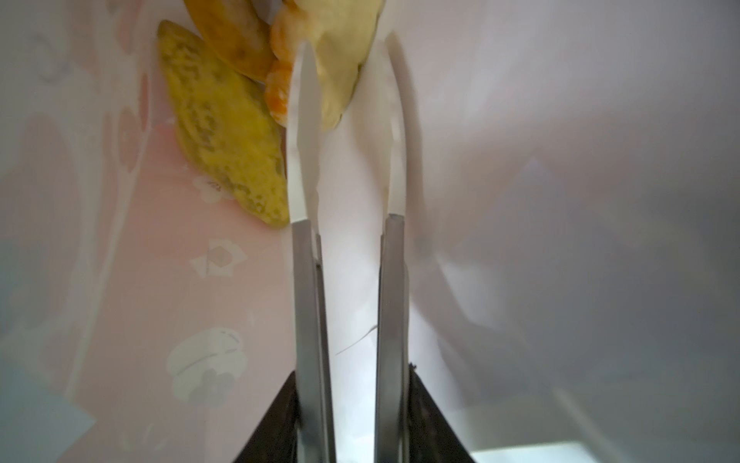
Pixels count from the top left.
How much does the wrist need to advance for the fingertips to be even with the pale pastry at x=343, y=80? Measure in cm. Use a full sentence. Measured along the approach axis, the fingertips are short of the pale pastry at x=343, y=80 by 12.2 centimeters.
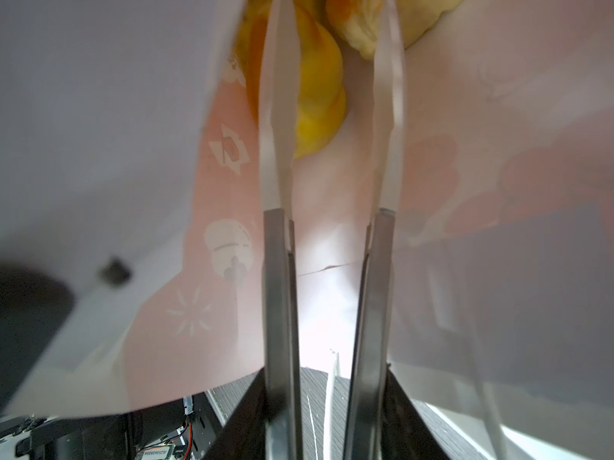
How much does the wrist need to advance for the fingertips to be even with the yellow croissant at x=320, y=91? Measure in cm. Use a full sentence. Measured along the approach axis, the fingertips are short of the yellow croissant at x=320, y=91 by 9.3 centimeters.
